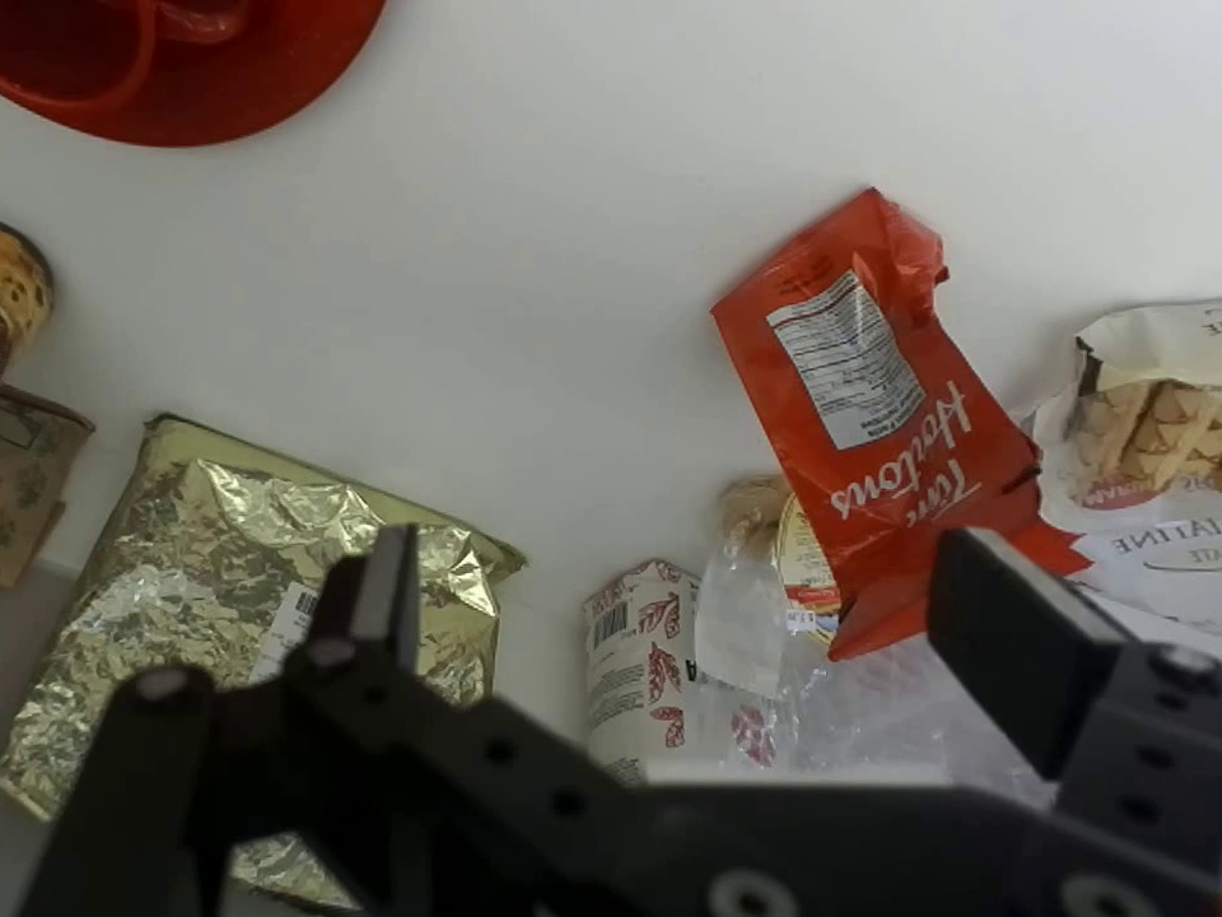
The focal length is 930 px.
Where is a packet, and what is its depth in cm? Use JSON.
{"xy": [903, 450], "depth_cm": 37.5}
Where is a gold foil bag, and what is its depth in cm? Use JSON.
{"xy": [234, 524], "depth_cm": 60.6}
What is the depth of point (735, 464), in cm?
59.0
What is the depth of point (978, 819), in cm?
9.1
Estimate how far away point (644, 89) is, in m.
0.427
